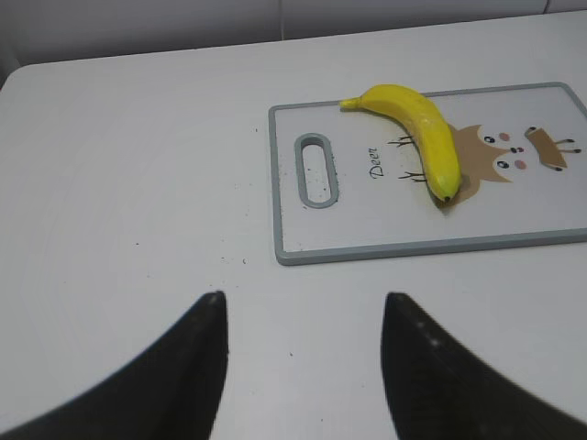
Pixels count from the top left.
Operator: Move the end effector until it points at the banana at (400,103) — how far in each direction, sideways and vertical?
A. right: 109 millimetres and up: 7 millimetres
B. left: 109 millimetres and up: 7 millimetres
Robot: A
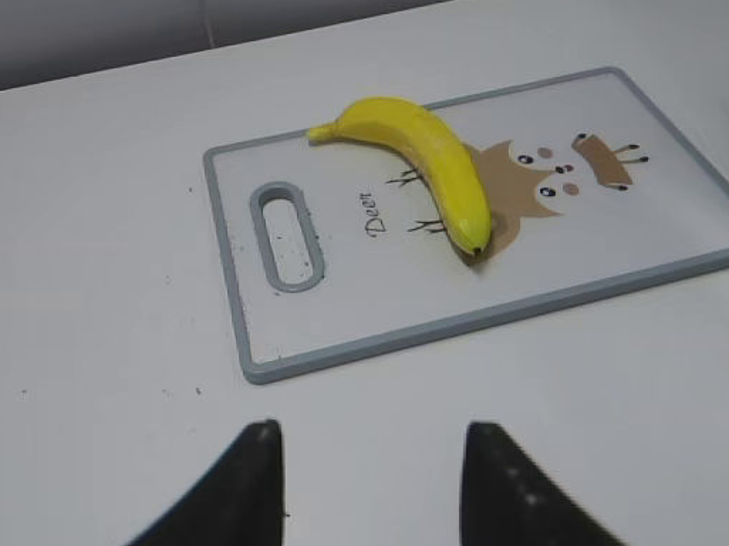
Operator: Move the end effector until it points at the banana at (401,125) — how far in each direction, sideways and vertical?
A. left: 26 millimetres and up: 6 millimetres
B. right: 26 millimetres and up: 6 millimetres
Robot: B
